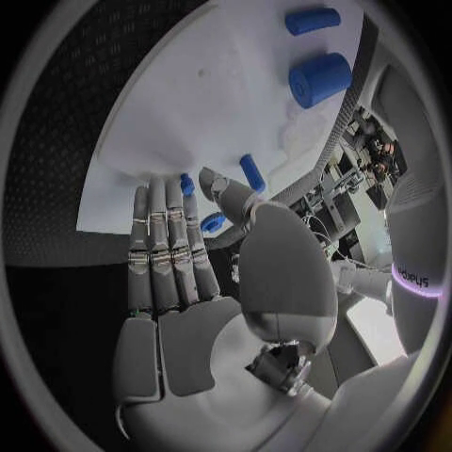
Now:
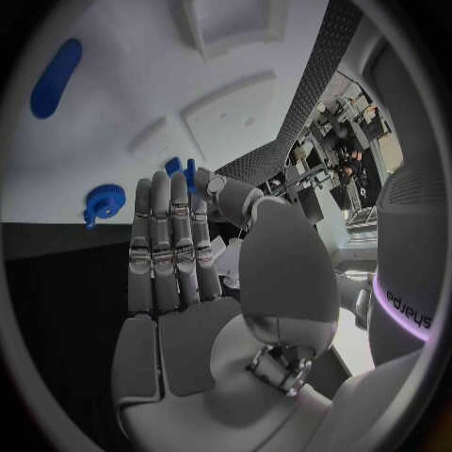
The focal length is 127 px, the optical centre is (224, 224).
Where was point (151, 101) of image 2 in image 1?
[258, 170]
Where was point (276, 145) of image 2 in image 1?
[313, 171]
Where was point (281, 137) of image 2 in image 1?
[316, 166]
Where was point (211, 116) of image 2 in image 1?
[281, 171]
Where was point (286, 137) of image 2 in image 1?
[320, 164]
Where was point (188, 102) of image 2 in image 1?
[272, 167]
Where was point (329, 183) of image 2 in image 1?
[364, 183]
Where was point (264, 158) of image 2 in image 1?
[304, 181]
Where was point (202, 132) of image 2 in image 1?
[275, 179]
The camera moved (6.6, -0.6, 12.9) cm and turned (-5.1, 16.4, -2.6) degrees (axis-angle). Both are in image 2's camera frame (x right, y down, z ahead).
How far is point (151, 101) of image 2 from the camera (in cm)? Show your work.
Match in image 1: (258, 170)
Lens distortion: too large to triangulate
Depth by eye: about 7.8 cm
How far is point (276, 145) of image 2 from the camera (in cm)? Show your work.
Match in image 1: (313, 171)
Lens distortion: too large to triangulate
Depth by eye: about 29.0 cm
